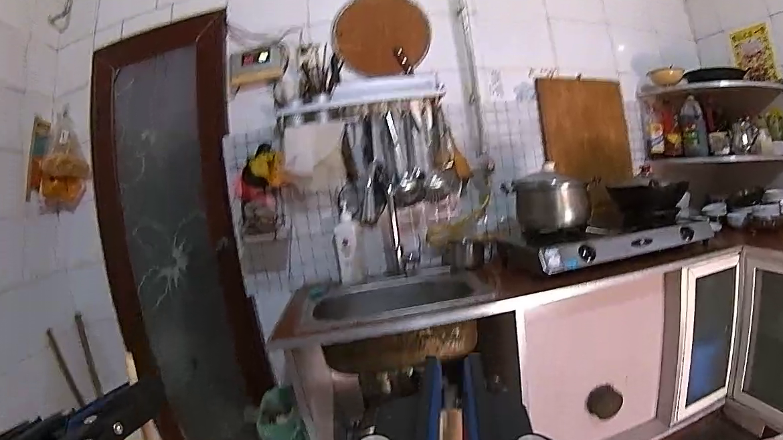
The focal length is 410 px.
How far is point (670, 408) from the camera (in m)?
1.253
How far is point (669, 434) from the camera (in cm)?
132.1
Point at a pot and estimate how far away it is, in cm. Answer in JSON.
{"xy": [552, 201], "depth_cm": 120.3}
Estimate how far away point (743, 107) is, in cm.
143.9
